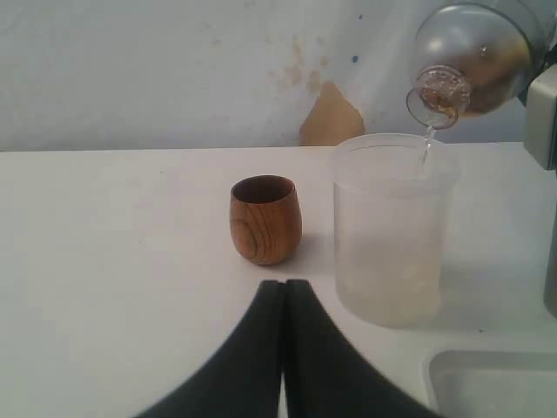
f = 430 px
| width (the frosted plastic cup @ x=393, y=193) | 3 inches. |
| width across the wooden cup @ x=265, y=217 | 3 inches. |
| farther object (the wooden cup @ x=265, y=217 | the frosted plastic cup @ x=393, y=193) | The wooden cup. |
